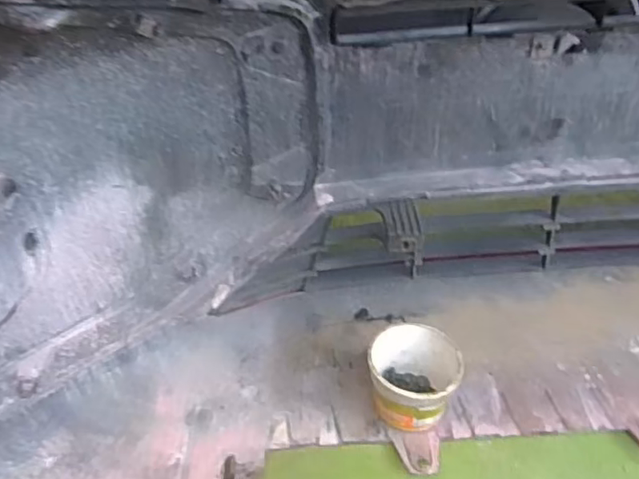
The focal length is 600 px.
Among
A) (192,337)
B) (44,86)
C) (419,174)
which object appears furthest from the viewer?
(192,337)

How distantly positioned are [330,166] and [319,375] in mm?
240

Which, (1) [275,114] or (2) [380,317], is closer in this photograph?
(1) [275,114]

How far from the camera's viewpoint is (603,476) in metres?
0.61

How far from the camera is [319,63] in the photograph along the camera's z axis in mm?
584

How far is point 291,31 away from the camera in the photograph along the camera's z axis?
54.8 cm

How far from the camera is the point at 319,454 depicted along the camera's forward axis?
60.5 centimetres

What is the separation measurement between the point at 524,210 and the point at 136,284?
43.7 cm

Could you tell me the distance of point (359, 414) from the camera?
644mm

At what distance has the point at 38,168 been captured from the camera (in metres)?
0.50

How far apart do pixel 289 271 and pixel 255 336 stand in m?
0.12

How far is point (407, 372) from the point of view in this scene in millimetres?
679

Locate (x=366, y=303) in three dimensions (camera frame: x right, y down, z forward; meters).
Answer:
(0.060, 0.083, 0.766)

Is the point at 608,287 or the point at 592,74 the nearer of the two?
the point at 592,74

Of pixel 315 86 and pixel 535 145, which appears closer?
pixel 315 86

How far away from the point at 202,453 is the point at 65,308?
20.6cm

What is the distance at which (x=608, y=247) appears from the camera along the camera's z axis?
28.17 inches

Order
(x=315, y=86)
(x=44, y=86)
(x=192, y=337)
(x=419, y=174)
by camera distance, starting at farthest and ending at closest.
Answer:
(x=192, y=337) > (x=419, y=174) > (x=315, y=86) > (x=44, y=86)

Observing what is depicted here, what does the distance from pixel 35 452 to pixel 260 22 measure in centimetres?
50.2

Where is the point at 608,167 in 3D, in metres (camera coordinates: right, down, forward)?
(0.324, -0.080, 0.666)

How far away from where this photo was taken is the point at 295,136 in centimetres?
63.2

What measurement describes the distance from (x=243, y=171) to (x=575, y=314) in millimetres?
448

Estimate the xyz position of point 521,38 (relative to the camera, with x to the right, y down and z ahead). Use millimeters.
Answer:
(202, -202, 595)
